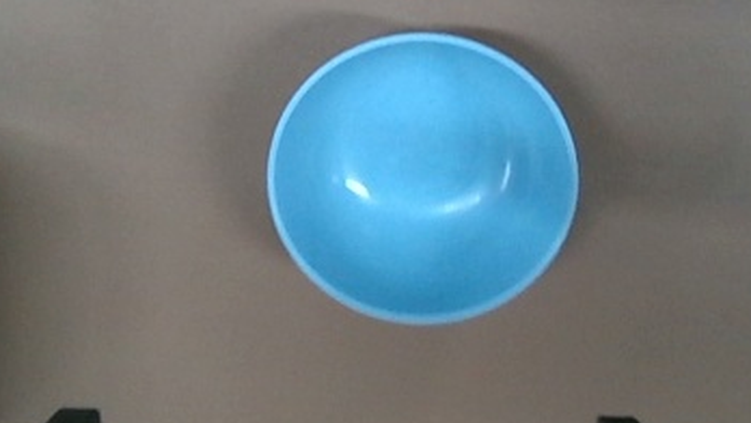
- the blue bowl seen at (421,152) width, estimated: 13.5 centimetres
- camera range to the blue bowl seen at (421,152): 40.7 centimetres
